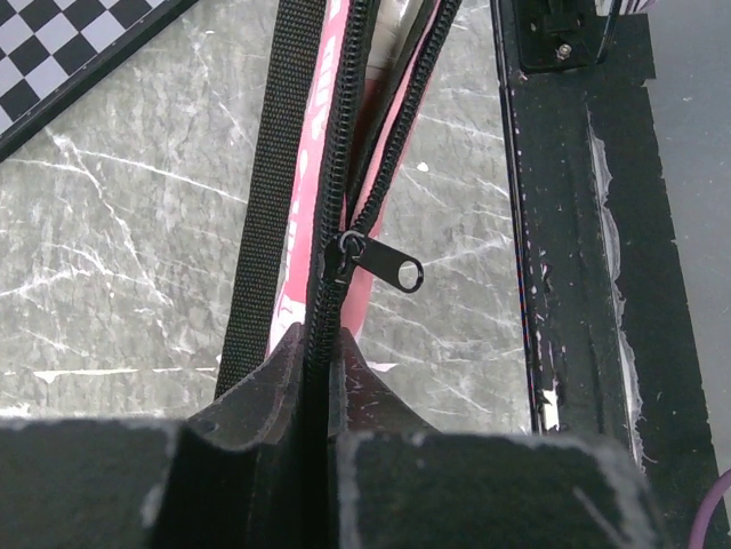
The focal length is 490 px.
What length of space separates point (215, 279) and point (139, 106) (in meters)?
0.200

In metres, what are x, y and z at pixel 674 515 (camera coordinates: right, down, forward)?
(0.223, 0.174, 0.362)

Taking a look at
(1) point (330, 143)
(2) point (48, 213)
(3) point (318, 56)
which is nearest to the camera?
(1) point (330, 143)

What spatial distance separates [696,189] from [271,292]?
0.393 m

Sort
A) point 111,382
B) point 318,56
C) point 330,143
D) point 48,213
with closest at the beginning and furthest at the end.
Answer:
point 330,143, point 318,56, point 111,382, point 48,213

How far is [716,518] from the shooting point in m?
0.360

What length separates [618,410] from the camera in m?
0.383

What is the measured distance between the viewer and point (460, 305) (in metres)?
0.413

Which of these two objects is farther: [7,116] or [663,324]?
[7,116]

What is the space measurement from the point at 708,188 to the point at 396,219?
0.256 metres

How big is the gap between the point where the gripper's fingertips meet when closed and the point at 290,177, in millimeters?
60

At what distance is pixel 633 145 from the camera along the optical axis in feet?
1.395

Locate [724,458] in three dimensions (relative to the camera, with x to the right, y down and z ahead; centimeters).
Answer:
(26.3, 13.4, 36.8)

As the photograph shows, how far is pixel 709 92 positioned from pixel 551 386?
0.943 feet

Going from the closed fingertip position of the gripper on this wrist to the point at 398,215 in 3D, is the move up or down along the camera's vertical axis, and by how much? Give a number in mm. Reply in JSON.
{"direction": "up", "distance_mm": 70}

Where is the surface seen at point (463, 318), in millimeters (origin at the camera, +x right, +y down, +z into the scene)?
(80, 36, 411)

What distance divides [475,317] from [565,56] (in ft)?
0.808

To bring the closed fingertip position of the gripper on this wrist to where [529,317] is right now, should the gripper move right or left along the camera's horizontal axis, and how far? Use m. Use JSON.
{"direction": "right", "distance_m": 0.145}

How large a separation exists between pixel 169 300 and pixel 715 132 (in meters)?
0.491

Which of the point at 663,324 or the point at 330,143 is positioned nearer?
the point at 330,143

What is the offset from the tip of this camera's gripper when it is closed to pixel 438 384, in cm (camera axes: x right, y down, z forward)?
(7.0, 7.1, 25.2)

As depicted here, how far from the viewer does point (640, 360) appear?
388 mm

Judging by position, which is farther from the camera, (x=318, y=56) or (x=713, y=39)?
(x=713, y=39)

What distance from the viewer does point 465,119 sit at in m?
0.450

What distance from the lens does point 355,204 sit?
0.374 ft

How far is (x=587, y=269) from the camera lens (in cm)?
40.9

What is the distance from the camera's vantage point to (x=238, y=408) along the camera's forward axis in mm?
84
